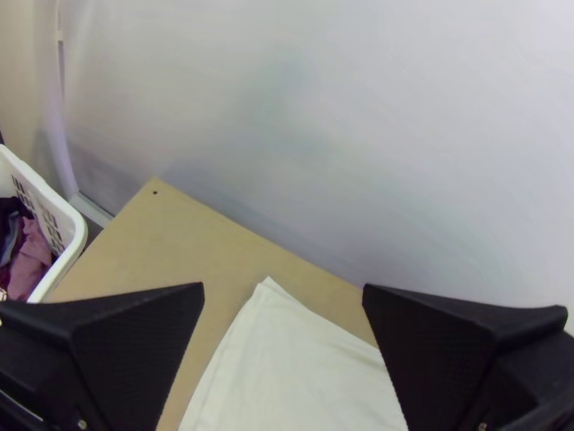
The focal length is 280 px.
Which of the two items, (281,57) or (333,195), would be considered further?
(333,195)

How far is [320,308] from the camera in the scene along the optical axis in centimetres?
38.5

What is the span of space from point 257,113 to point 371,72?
0.169m

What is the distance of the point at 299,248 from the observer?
539 mm

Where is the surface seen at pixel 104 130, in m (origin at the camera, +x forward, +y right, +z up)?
(0.482, -0.396, 0.187)

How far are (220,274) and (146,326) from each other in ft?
1.018

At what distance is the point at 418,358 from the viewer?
0.062 metres

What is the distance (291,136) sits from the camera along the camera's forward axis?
1.261 feet

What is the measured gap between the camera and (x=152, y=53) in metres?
0.331

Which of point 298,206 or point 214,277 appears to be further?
point 298,206

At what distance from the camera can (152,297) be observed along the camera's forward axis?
0.224 feet

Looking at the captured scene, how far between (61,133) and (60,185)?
220 millimetres

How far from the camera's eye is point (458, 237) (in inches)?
15.82

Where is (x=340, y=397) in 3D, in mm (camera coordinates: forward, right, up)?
(309, 74, -245)

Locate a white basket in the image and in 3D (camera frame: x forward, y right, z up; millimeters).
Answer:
(46, 191), at (330, -404, 42)

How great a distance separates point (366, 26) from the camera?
248 millimetres

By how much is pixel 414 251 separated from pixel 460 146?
8.47 inches

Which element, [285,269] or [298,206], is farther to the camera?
[298,206]
